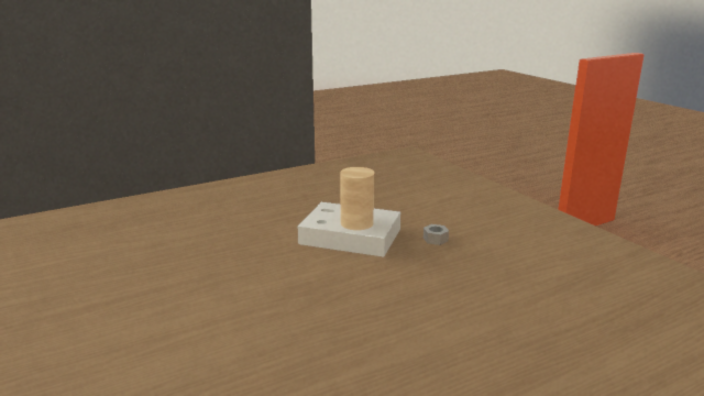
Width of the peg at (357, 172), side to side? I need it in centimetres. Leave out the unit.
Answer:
3
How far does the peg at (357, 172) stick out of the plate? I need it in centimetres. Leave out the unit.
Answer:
5
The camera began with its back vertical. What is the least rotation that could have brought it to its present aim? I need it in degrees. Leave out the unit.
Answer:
22
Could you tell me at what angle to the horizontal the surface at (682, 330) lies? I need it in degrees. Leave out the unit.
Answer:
0
